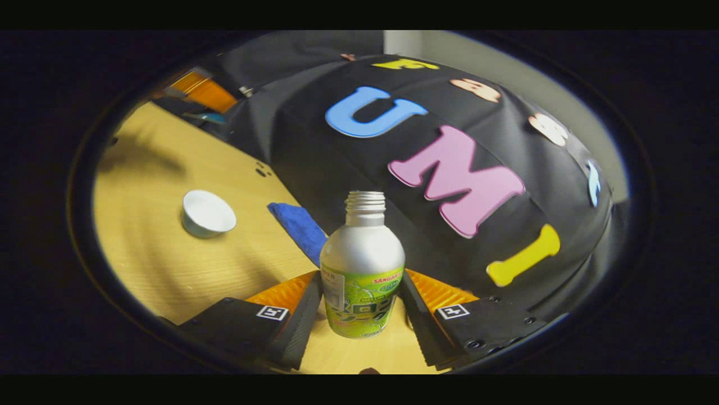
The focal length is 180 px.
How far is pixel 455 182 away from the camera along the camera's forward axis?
1.553ft

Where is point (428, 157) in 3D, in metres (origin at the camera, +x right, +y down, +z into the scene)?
(0.203, -0.169, 0.489)

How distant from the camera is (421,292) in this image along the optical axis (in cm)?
10.2

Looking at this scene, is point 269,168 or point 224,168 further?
point 269,168

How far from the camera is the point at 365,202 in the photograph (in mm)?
118

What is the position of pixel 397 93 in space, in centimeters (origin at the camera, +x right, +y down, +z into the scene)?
(12.7, -44.5, 48.8)

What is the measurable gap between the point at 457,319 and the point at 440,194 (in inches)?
18.72

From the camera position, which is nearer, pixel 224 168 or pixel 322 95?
pixel 224 168

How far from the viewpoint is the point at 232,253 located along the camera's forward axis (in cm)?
19.6

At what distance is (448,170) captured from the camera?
1.563 feet

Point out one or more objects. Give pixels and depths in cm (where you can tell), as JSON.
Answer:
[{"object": "silver water bottle", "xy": [362, 259]}, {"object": "white teacup", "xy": [207, 214], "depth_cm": 17.1}]

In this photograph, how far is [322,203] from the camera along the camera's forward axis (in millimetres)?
589

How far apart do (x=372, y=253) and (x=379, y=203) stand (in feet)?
0.125

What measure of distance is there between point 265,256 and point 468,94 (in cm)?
82.8

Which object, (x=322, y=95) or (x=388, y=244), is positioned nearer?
(x=388, y=244)

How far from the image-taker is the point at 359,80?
0.483 metres

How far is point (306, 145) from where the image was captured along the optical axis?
57.6 cm

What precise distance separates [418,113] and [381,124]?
0.429 ft
